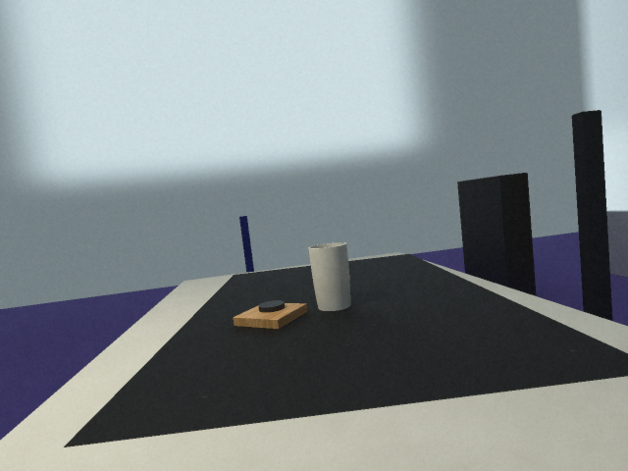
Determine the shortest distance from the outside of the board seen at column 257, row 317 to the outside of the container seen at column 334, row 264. 16 mm
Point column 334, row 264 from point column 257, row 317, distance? 123 mm
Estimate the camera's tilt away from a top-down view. 85°
